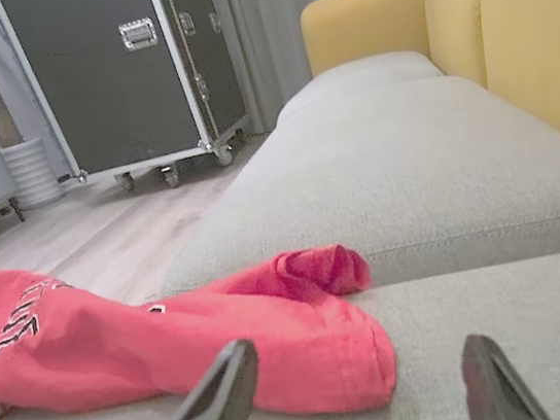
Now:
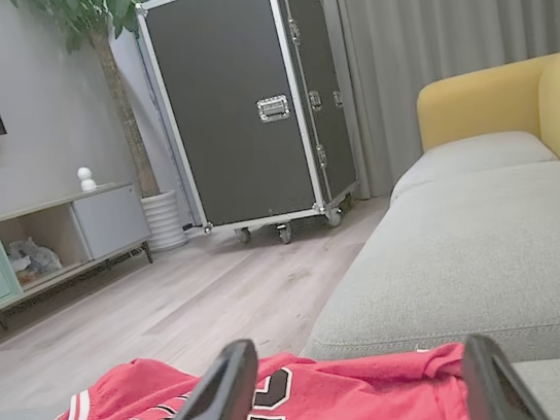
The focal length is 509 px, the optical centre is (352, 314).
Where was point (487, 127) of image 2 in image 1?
[376, 47]
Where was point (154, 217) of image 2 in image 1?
[20, 170]
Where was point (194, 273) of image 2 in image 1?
[71, 228]
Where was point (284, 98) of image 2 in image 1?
[149, 21]
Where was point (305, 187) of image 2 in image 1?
[187, 124]
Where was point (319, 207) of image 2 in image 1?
[205, 145]
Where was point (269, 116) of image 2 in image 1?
[134, 43]
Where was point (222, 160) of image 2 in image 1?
[88, 97]
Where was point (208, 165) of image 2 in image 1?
[72, 104]
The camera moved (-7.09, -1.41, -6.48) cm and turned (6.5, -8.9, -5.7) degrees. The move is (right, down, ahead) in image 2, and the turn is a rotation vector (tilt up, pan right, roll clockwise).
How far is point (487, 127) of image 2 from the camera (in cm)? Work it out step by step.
In image 1: (376, 47)
Lens distortion: small
With the camera's turn undone = (376, 47) rotated by (-6.5, 8.9, 5.7) degrees = (476, 119)
Disparity in x = 476 - 487 = -11 px
Pixels from centre = 476 - 352 = 124 px
Depth = (focal length · move right - pixels from centre · move ahead) / disparity = (509 · (-7.09) - 124 · (-6.48)) / (-11) = (-3608.81 - (-803.52)) / (-11) = -2805.29 / (-11) = 255.0 cm
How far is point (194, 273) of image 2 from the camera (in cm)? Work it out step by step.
In image 1: (71, 228)
Lens distortion: small
With the camera's turn undone = (71, 228) rotated by (-6.5, 8.9, 5.7) degrees = (176, 269)
Disparity in x = 176 - 194 = -18 px
Pixels from centre = 176 - 352 = -176 px
Depth = (focal length · move right - pixels from centre · move ahead) / disparity = (509 · (-7.09) - (-176) · (-6.48)) / (-18) = (-3608.81 - 1140.48) / (-18) = -4749.29 / (-18) = 263.8 cm
